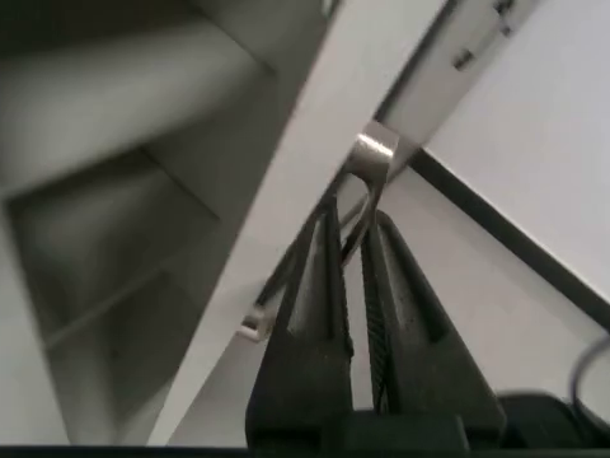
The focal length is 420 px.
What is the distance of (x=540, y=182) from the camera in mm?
1138

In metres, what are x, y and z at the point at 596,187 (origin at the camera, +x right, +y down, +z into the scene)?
(0.774, -0.110, 1.062)

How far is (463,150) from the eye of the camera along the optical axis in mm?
1220

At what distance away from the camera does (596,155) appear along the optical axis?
1.03 meters

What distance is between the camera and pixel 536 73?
1.02 metres

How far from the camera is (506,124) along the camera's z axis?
1116 mm

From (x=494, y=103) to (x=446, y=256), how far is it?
0.44m

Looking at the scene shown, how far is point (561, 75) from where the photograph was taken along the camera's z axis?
3.262 ft

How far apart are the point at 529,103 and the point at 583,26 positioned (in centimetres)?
20.2

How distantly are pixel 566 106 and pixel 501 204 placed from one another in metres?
0.31

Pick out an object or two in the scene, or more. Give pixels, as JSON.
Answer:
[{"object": "handle", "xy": [374, 150]}]

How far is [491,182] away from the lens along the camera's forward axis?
3.950 feet

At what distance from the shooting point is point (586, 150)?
103.8 cm

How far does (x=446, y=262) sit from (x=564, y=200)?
39.3cm

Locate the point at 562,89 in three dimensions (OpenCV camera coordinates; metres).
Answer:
(0.643, -0.349, 1.006)
